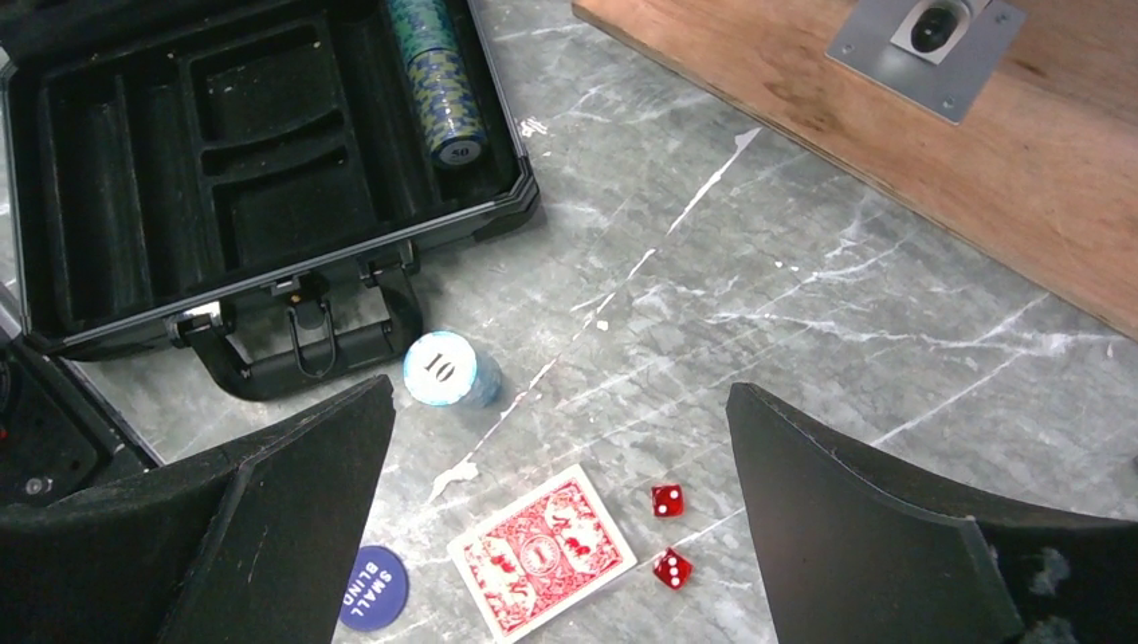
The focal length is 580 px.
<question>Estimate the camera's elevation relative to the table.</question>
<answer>14.6 in</answer>
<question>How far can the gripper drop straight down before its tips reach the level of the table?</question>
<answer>8.7 in</answer>
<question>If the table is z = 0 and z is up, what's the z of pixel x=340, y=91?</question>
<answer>1.0 in</answer>
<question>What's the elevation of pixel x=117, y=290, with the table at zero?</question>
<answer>0.8 in</answer>
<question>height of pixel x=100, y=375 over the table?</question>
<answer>0.0 in</answer>
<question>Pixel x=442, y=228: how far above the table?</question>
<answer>1.8 in</answer>
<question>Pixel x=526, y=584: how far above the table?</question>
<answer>0.7 in</answer>
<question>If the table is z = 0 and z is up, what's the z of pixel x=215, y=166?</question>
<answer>0.6 in</answer>
